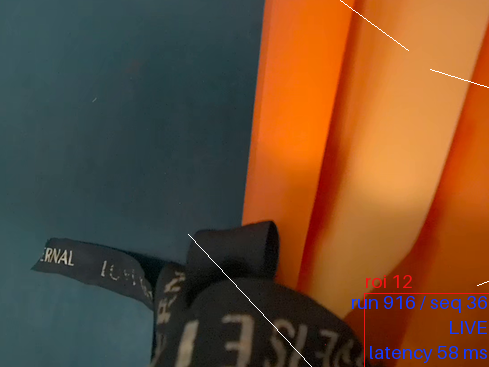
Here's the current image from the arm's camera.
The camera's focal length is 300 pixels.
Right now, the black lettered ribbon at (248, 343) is 1.6 inches from the gripper tips.
